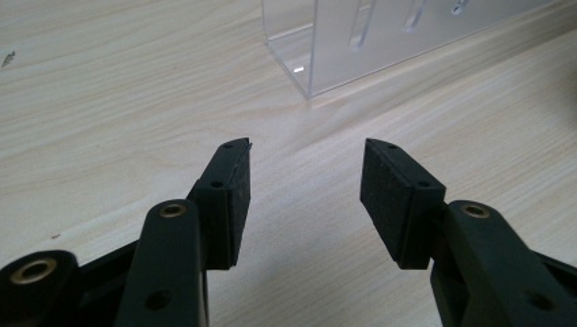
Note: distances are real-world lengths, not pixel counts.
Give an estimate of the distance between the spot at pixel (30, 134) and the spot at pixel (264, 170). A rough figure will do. 142 millimetres
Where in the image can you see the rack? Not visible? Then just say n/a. (354, 41)
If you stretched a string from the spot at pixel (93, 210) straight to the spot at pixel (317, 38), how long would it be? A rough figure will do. 144 millimetres
